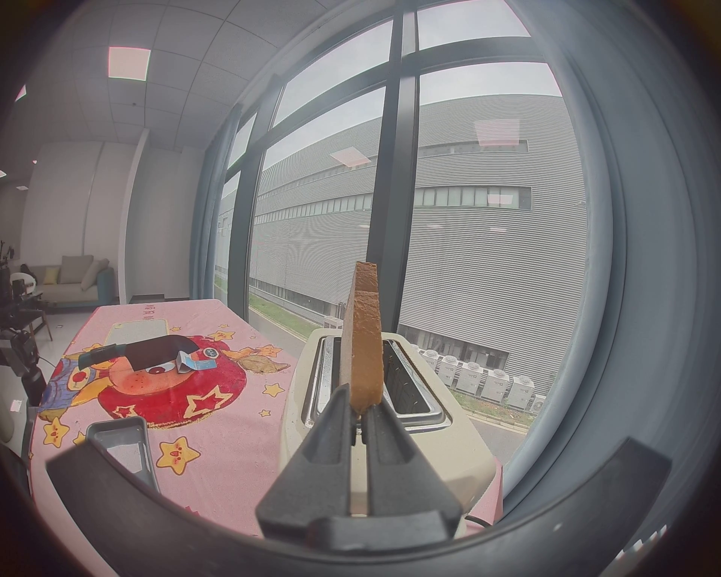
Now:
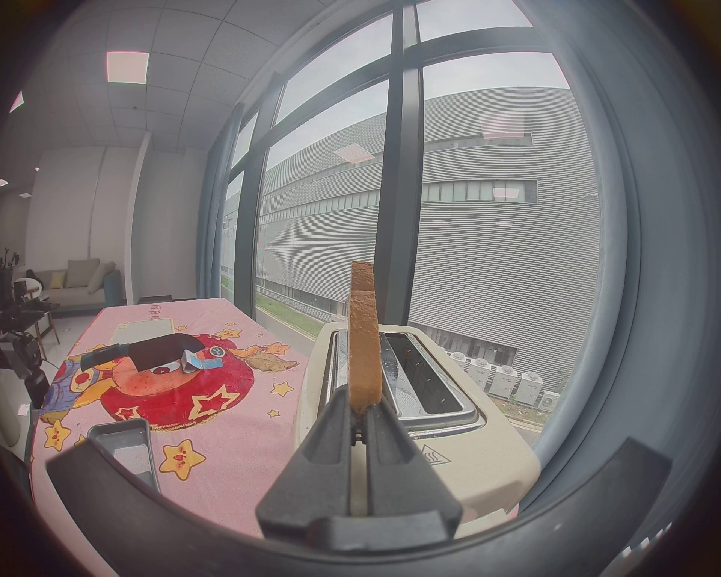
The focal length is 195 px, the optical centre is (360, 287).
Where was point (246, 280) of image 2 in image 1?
[240, 280]
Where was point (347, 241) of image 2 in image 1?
[342, 244]
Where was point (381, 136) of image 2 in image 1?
[377, 140]
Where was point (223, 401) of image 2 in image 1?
[217, 400]
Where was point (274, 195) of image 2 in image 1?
[270, 195]
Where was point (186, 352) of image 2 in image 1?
[181, 353]
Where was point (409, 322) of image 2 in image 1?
[400, 326]
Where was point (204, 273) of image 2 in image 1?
[198, 272]
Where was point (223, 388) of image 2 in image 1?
[217, 388]
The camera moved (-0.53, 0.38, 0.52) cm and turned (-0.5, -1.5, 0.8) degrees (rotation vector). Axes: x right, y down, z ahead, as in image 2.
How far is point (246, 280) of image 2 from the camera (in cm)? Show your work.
Match in image 1: (240, 280)
Lens distortion: too large to triangulate
Depth ≈ 151.9 cm
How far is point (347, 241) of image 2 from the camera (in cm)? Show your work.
Match in image 1: (342, 244)
Lens distortion: small
With the camera's turn undone = (342, 244) rotated by (0.5, 1.5, -0.8) degrees = (346, 243)
Shift in y = 243 − 241 = 2 px, too small to triangulate
Depth ≈ 80.2 cm
